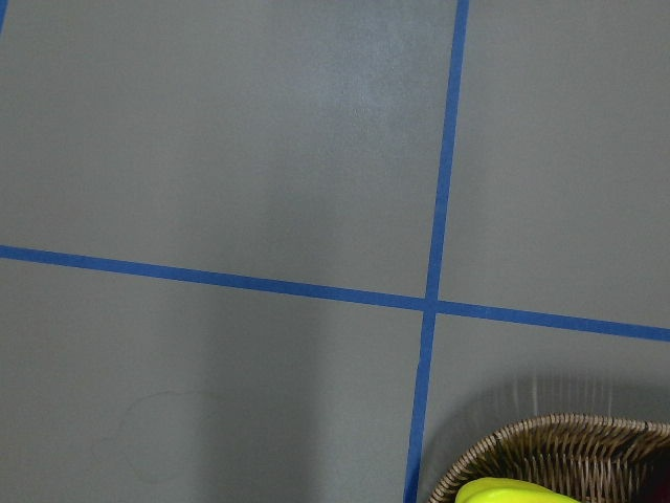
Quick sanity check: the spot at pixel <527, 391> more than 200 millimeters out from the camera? yes
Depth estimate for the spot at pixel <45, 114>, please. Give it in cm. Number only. 40.6
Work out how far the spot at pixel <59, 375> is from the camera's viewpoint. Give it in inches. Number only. 15.1
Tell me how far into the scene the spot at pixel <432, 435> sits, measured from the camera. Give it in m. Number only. 0.372
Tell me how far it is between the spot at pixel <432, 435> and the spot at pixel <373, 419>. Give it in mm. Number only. 47
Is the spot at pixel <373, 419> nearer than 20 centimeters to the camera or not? no
